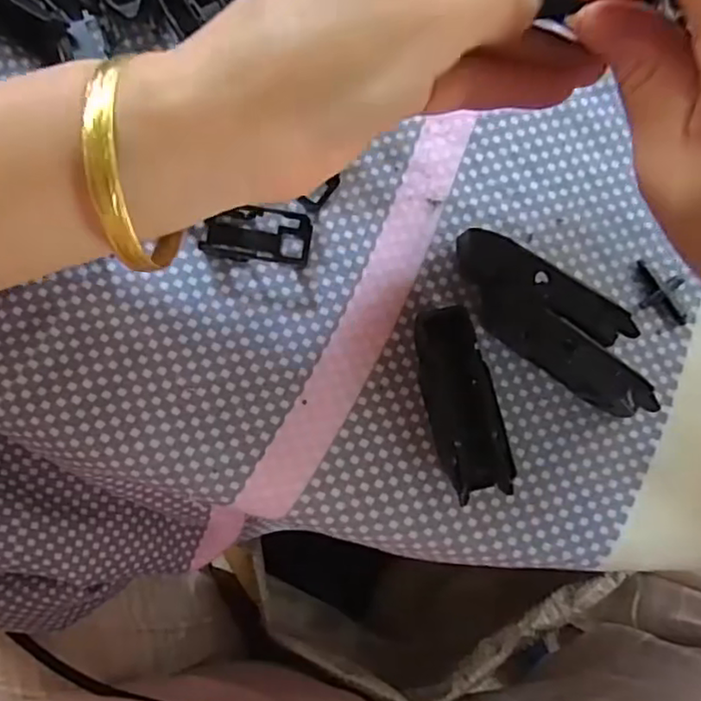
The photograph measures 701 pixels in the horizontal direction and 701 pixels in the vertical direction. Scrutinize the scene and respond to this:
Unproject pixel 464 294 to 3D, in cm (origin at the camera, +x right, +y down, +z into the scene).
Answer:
(4.1, -2.1, 25.0)

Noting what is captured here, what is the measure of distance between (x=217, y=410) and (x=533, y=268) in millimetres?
120

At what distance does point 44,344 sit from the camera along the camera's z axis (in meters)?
0.217

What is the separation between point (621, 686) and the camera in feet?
1.284

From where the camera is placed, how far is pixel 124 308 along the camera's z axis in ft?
0.740

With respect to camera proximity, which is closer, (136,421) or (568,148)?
(136,421)

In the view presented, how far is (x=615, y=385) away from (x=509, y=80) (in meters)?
0.106

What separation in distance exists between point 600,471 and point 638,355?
46 mm

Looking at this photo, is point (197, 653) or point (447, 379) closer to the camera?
point (447, 379)

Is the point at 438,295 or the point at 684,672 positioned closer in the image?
the point at 438,295

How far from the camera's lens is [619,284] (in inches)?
10.36

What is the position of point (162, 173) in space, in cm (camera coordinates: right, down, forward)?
(-4.7, -4.4, 15.8)

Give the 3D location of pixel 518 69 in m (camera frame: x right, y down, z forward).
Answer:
(0.051, -0.087, 0.210)

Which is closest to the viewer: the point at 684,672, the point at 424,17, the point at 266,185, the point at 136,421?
the point at 424,17

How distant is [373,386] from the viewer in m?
0.240

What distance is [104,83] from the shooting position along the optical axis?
153 millimetres

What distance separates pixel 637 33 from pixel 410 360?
11.8cm

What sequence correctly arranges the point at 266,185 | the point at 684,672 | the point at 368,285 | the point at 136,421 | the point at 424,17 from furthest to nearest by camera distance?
1. the point at 684,672
2. the point at 368,285
3. the point at 136,421
4. the point at 266,185
5. the point at 424,17

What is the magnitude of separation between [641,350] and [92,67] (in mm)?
214

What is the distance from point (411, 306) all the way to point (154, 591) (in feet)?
0.756

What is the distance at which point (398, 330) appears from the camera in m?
0.244

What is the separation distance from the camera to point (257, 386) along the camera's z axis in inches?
9.10

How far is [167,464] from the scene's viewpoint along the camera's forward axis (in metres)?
0.221
